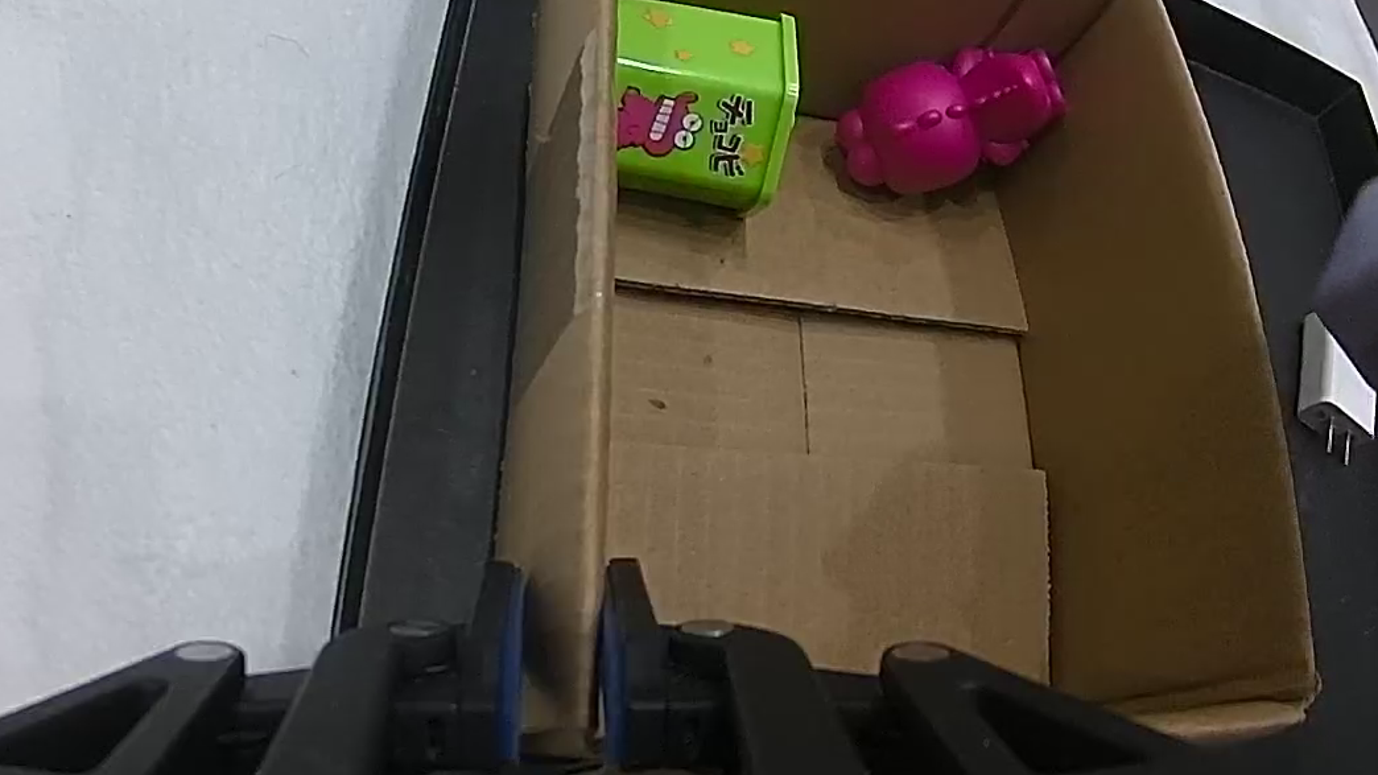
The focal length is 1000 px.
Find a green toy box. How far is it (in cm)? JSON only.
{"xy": [700, 102], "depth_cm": 23.4}
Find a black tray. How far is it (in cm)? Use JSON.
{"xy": [428, 313], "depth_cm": 26.5}
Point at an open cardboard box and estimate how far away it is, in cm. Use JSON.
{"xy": [1145, 313], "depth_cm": 22.1}
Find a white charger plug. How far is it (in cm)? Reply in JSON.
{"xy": [1335, 378], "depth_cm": 30.2}
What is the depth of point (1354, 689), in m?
0.276
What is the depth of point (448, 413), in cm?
25.6
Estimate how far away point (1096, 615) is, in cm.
22.2
